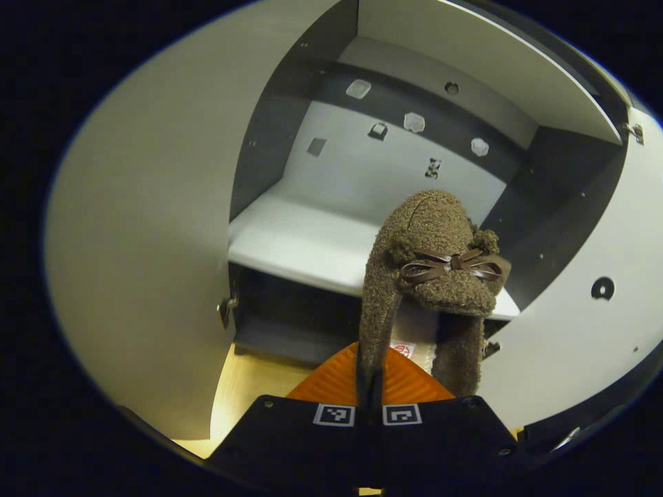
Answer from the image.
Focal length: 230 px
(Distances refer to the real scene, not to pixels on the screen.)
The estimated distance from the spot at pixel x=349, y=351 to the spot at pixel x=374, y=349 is 19mm.
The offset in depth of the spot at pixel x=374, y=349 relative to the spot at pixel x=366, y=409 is 43mm.
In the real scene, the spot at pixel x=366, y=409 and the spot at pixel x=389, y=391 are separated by 17mm, point to point.
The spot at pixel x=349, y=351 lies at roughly 118mm from the camera.
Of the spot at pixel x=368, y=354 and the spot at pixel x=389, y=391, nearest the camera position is the spot at pixel x=389, y=391.
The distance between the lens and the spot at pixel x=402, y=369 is 93mm.
